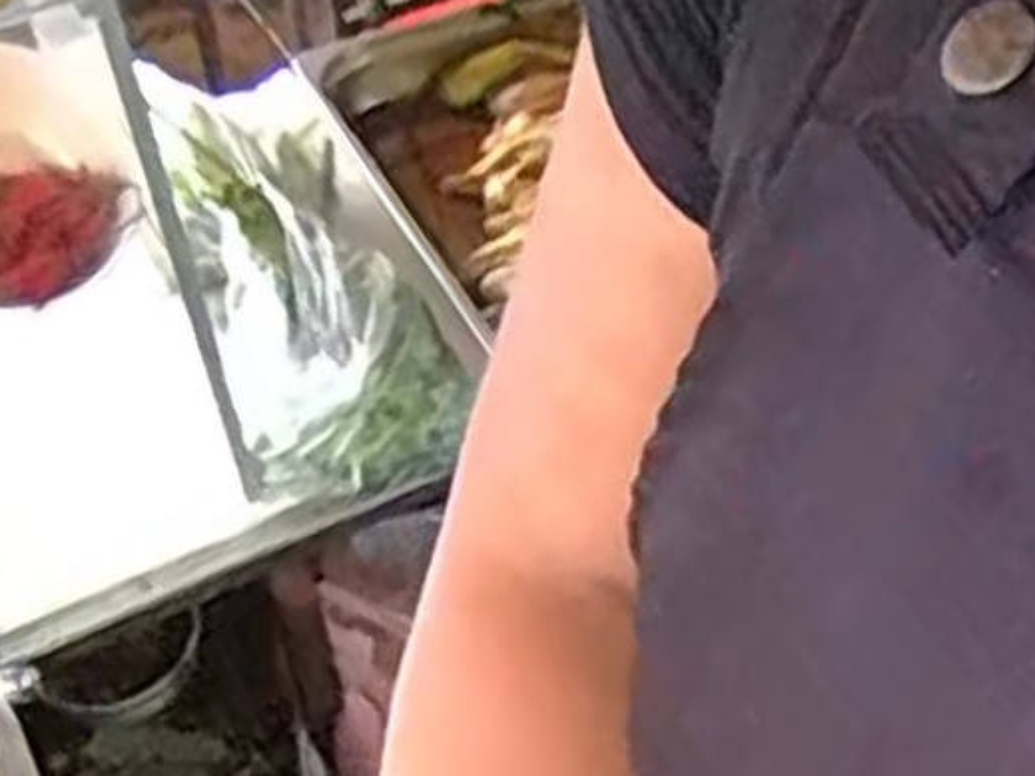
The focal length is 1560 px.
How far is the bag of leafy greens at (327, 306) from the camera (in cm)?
86.9
